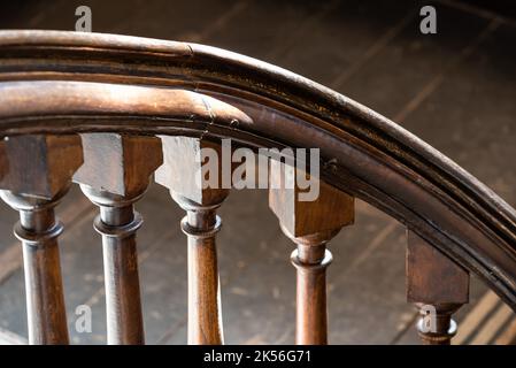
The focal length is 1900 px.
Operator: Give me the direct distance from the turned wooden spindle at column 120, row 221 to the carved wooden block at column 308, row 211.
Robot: A string stretched from the turned wooden spindle at column 120, row 221 to the carved wooden block at column 308, row 211 would measure 0.18 m.
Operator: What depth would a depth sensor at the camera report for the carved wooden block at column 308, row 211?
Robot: The estimated depth of the carved wooden block at column 308, row 211 from the camera is 1.70 m.
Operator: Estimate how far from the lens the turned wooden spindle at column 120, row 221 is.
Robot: The camera is separated from the turned wooden spindle at column 120, row 221 by 1.64 m.
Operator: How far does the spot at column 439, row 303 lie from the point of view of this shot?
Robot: From the viewpoint of this photo, the spot at column 439, row 303 is 1.83 m away.
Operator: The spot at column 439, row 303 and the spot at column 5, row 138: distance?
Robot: The 3D distance between the spot at column 439, row 303 and the spot at column 5, row 138 comes to 0.54 m.
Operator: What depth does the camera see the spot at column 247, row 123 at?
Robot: Looking through the camera, the spot at column 247, row 123 is about 1.59 m away.
